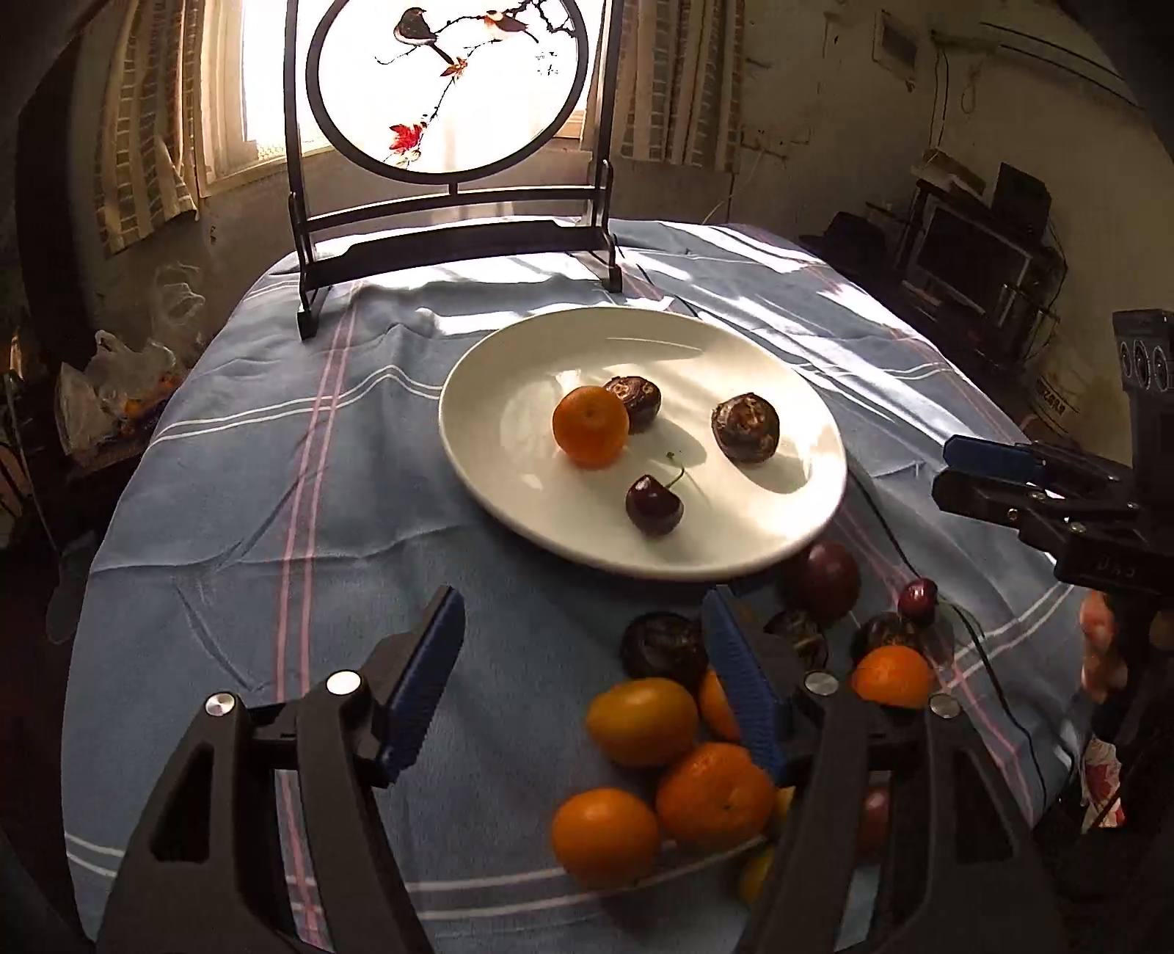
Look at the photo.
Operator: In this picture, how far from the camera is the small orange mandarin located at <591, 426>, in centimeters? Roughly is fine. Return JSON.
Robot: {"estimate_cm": 25}
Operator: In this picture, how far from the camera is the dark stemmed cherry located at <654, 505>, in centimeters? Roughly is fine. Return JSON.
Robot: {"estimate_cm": 22}
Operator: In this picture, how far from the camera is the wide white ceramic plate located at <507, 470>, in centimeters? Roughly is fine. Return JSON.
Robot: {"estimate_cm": 25}
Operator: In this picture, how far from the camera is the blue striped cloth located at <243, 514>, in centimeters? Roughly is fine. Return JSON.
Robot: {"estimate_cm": 22}
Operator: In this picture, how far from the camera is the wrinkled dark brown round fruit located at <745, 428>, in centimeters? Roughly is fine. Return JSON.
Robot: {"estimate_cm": 27}
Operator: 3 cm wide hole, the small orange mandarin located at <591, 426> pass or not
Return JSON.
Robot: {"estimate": false}
